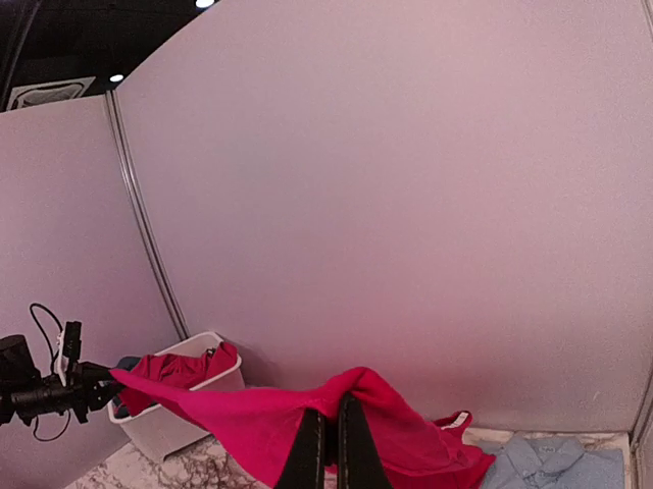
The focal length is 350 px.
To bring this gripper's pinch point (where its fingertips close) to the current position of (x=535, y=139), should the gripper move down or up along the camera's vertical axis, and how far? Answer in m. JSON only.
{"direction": "up", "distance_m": 0.193}

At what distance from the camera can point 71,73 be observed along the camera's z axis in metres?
2.062

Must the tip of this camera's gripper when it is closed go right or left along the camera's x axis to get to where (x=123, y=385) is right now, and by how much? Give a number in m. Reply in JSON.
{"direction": "left", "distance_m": 0.311}

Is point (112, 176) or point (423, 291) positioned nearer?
point (423, 291)

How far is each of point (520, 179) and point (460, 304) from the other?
0.227 m

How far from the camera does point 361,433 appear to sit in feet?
0.246

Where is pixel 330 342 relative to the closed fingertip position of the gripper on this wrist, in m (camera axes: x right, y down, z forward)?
(0.024, 0.163, 0.637)

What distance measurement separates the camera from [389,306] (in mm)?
623

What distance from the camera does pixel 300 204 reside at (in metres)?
0.653

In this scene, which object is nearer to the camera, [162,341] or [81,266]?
[81,266]

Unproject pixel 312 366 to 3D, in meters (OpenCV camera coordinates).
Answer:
(-0.013, 0.289, 0.786)

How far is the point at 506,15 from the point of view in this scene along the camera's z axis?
14.20 inches

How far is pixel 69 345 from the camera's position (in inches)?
15.43

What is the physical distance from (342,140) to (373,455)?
54.3cm

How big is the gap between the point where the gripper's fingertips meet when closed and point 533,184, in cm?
46.8

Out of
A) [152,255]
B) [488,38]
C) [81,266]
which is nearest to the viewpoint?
[488,38]

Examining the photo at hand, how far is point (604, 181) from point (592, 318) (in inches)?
8.43

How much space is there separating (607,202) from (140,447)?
1.007 metres

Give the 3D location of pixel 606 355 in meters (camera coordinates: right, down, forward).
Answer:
(0.476, 0.187, 0.424)

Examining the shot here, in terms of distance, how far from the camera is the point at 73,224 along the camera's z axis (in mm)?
789

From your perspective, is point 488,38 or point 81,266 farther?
point 81,266

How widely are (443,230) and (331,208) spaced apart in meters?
0.201

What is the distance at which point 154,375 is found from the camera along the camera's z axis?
0.832 m

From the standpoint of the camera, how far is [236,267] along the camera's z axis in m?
0.812

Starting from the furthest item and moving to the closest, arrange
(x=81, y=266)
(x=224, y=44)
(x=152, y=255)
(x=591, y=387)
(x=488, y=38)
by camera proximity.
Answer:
1. (x=152, y=255)
2. (x=81, y=266)
3. (x=224, y=44)
4. (x=591, y=387)
5. (x=488, y=38)

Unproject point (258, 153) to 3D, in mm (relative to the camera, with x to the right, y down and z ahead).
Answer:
(-116, -173, 664)

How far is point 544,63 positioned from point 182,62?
2.368 feet
